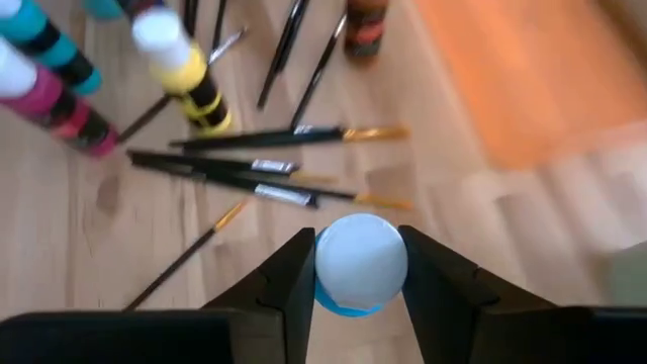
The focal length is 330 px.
nearer the camera? the yellow bottle located at (x=187, y=75) or the surface at (x=241, y=145)
Between the surface at (x=241, y=145) and the yellow bottle located at (x=187, y=75), the nearer to the camera turns out to be the yellow bottle located at (x=187, y=75).
The surface at (x=141, y=122) and the yellow bottle located at (x=187, y=75): distance?
A string stretched from the surface at (x=141, y=122) to the yellow bottle located at (x=187, y=75) would measure 9.8 cm.
How far off is the paintbrushes located at (x=274, y=167) from whoever took this picture?
In camera coordinates, the paintbrushes located at (x=274, y=167) have a depth of 25.7 cm.
Checking: how far is the surface at (x=422, y=293) from the paintbrushes located at (x=274, y=167)?
distance from the surface at (x=422, y=293) to the paintbrushes located at (x=274, y=167) is roughly 19.2 cm
Tell me the distance between the camera and the surface at (x=141, y=122).
The surface at (x=141, y=122) appears at a camera distance of 27.3 cm.
